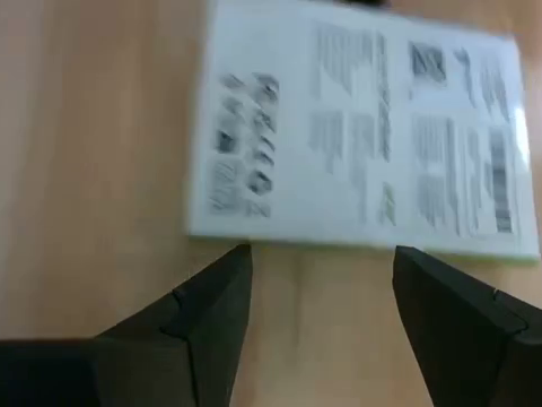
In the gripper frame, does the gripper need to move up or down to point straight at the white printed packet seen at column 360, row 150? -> up
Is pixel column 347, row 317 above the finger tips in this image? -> no
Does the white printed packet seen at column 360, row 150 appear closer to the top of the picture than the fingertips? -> yes
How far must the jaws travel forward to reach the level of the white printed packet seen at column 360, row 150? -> 1.0 cm
